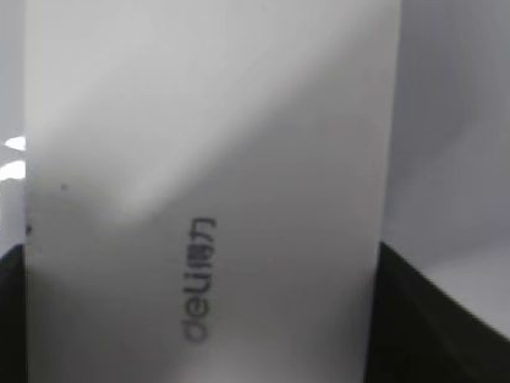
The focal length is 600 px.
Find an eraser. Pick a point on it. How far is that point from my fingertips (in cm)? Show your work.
Where the fingertips would meet: at (195, 281), depth ≈ 12.1 cm
Eraser: at (204, 129), depth ≈ 9.8 cm
Forward = object depth − fingertip depth = 9.8 − 12.1 = -2.3 cm
Right of the fingertips ≈ 0.2 cm
Down from the fingertips ≈ -3.0 cm
Straight-line distance = √(forward² + right² + down²) = √((-2.3)² + 0.2² + (-3.0)²) = 3.8 cm
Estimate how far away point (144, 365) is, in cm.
10.5
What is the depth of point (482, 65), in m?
0.13
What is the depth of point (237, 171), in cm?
9.9
